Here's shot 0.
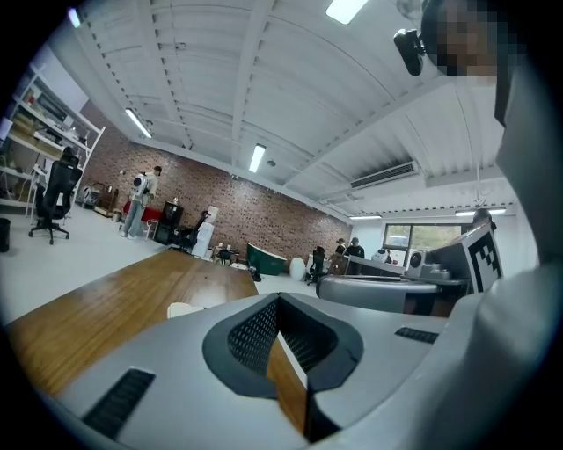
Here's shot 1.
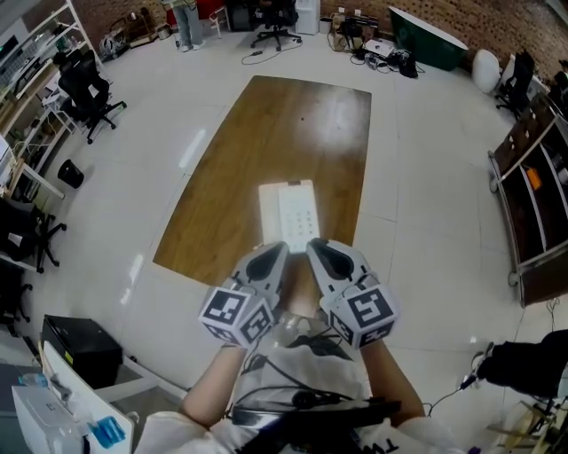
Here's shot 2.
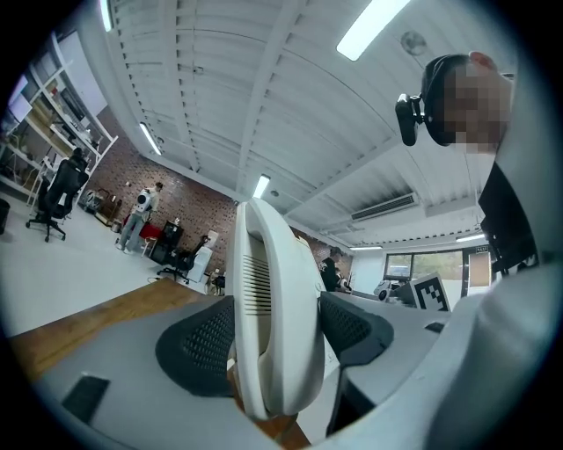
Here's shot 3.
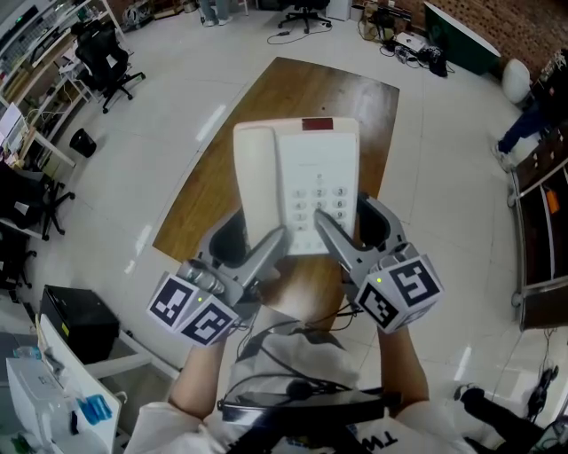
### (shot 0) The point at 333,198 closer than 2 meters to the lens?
Nope.

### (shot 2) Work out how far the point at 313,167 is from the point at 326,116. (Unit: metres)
0.98 meters.

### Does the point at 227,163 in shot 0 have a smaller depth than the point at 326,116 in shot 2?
Nope.

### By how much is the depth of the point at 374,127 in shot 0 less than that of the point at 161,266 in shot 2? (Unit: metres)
1.05 meters.

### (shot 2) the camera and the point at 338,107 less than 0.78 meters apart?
Nope.

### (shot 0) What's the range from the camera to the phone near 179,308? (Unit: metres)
0.22 meters.

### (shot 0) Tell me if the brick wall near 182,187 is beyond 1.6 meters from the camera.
Yep.

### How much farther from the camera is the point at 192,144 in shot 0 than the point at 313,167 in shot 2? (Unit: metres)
0.87 meters.

